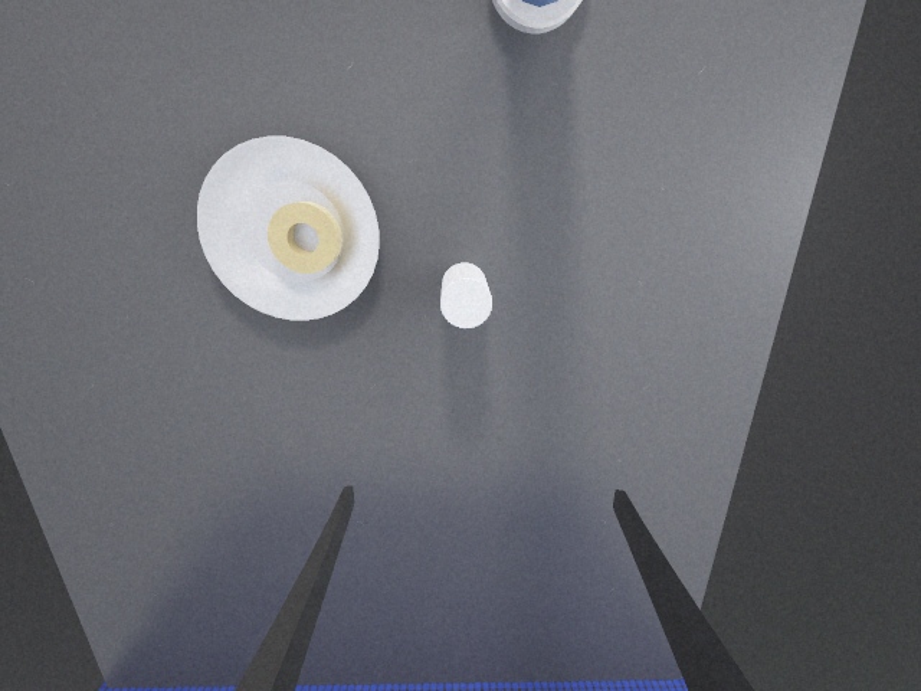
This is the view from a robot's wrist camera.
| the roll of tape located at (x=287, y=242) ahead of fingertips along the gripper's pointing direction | 32.5 centimeters |
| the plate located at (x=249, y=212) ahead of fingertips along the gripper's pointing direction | 34.3 centimeters |
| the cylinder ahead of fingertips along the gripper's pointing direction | 27.2 centimeters |
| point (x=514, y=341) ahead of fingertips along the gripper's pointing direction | 35.5 centimeters |
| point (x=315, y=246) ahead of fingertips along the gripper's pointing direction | 34.5 centimeters |
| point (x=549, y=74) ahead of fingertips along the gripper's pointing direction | 35.6 centimeters |
